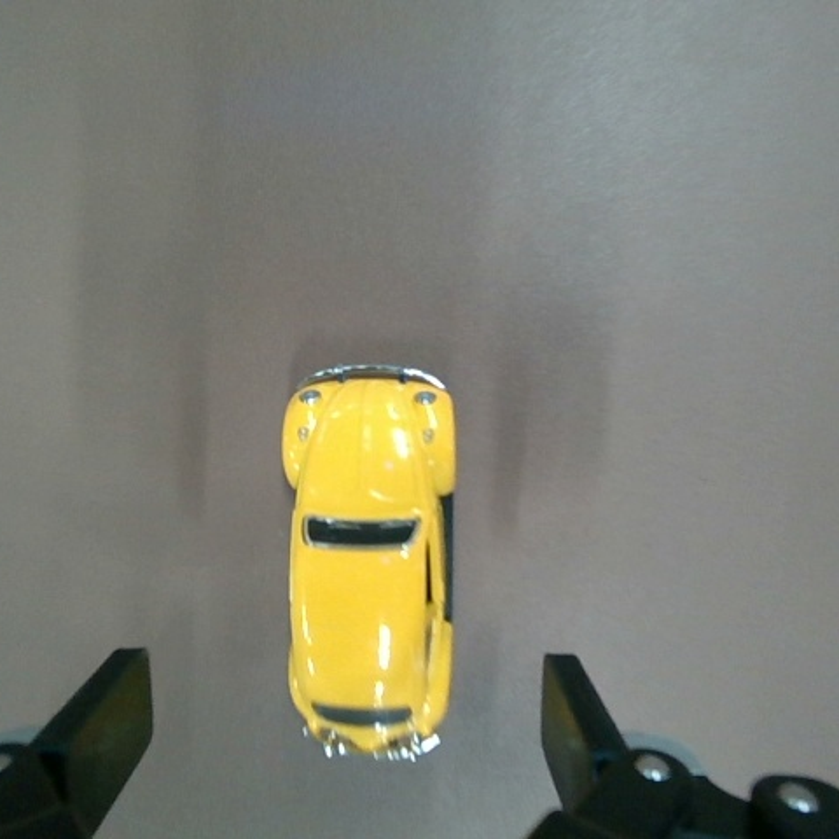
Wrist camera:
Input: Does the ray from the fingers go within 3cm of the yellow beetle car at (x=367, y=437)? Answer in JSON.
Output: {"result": false}
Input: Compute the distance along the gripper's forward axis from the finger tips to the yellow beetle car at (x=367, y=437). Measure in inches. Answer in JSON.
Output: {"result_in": 0.3}
